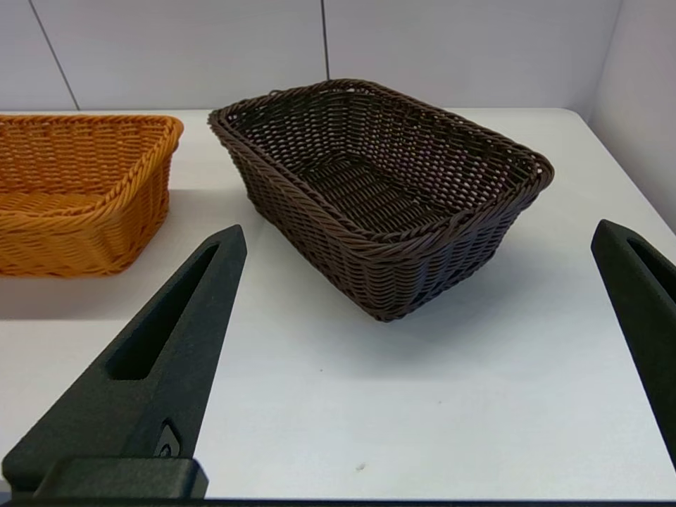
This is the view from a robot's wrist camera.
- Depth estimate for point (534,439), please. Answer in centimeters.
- 27.5 centimeters
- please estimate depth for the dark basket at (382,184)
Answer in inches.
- 20.0 inches
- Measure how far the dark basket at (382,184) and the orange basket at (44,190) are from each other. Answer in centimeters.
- 38.7 centimeters
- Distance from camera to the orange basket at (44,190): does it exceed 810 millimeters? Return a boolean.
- False
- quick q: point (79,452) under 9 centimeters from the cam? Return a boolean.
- True
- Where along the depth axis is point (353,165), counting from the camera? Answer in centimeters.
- 54.0 centimeters
